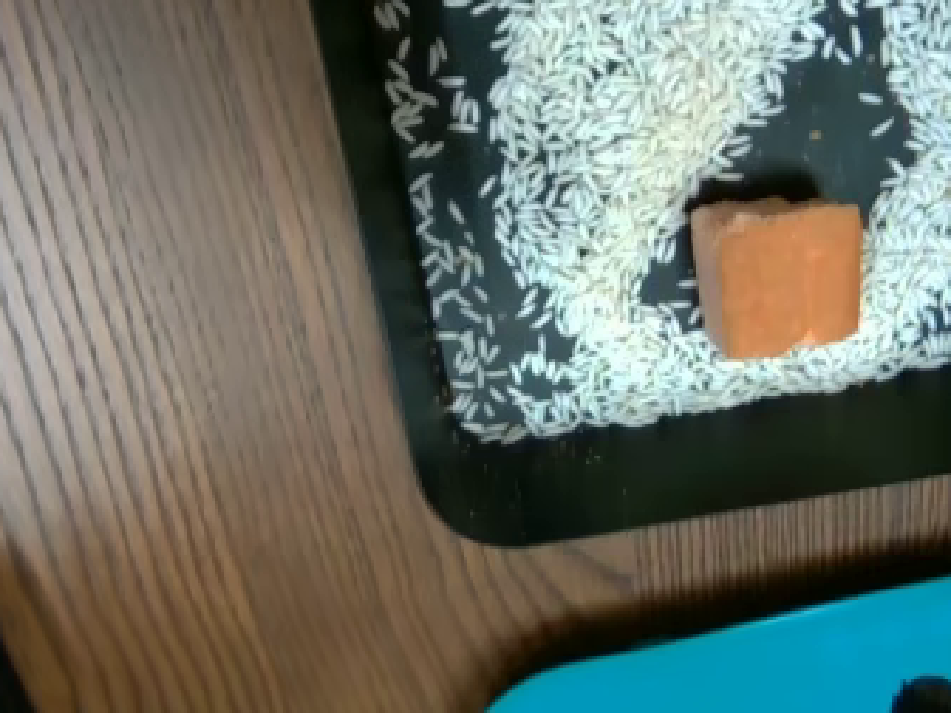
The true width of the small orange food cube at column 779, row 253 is 3.9 centimeters.
